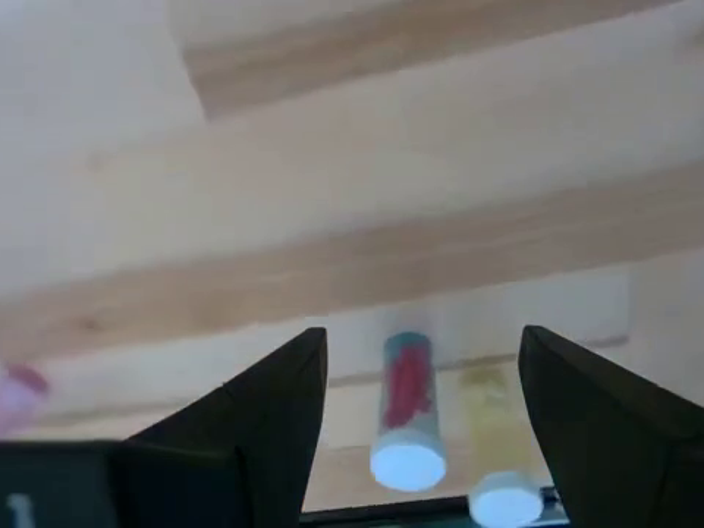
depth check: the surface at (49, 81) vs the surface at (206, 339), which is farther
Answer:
The surface at (206, 339)
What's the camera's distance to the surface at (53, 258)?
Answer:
20.5 cm
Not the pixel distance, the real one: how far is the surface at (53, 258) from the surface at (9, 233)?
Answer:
1.8 cm
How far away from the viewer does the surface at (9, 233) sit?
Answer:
20.0 cm
